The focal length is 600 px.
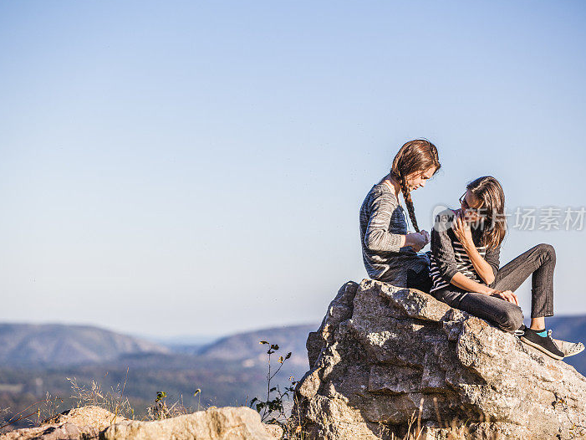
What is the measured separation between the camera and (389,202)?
798 cm

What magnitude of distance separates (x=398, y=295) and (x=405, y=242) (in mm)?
767

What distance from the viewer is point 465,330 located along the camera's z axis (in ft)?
22.3

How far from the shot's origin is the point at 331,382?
763 centimetres

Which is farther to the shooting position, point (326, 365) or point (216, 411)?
point (326, 365)

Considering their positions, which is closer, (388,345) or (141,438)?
(141,438)

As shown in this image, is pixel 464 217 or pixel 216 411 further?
pixel 464 217

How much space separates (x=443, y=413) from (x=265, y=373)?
263cm

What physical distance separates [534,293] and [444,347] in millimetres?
1351

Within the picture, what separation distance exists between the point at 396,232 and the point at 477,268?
1254mm

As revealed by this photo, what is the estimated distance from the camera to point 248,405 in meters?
8.08

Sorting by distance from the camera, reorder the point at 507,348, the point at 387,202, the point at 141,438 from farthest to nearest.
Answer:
the point at 387,202, the point at 507,348, the point at 141,438

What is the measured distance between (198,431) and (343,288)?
11.6 feet

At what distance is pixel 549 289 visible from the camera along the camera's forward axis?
24.2 feet

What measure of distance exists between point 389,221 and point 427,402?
233cm

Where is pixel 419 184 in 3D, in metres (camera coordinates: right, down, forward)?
(1.70, -0.48, 8.08)

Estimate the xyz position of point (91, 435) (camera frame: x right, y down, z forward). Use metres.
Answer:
(-1.99, 2.12, 5.86)

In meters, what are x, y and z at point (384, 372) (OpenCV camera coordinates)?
(1.15, 1.91, 7.51)

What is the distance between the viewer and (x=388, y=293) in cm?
766

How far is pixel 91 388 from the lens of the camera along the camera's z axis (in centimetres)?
824

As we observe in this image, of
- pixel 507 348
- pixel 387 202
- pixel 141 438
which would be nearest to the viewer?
pixel 141 438

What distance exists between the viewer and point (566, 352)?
7190mm

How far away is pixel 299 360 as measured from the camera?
9.70 meters
